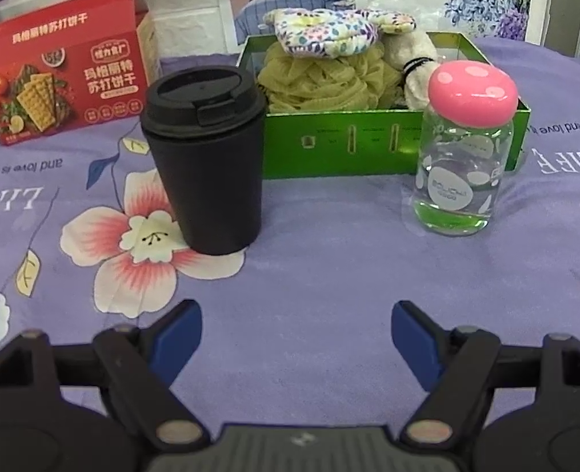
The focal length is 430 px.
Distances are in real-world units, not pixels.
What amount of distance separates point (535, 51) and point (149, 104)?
0.59 meters

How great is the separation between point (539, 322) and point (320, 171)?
0.750ft

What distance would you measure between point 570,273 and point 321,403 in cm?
20.9

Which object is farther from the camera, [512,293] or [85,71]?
[85,71]

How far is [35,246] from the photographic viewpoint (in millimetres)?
327

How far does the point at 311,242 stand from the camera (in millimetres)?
324

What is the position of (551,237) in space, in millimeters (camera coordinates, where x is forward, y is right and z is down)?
(303, 213, 4)

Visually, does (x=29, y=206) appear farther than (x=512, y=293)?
Yes

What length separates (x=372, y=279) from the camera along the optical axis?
0.960ft

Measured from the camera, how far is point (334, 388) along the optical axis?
22.9cm

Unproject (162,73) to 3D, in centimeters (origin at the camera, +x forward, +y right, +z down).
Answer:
(57.3, -19.0, -23.5)

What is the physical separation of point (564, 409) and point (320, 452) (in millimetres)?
43

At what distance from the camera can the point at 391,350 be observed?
247 mm

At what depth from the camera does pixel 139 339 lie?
0.10m

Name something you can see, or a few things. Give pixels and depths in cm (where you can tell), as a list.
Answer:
- purple floral tablecloth (322, 282): 29.4 cm
- yellow-green mesh bath pouf (322, 82)
- black cup (205, 162): 25.7 cm
- glossy green cardboard box (351, 145): 36.1 cm
- shallow green cardboard box (385, 145): 35.9 cm
- bottle (462, 162): 28.0 cm

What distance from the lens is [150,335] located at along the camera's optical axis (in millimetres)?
109

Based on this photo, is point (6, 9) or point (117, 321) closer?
point (117, 321)

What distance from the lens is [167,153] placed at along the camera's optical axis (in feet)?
0.84
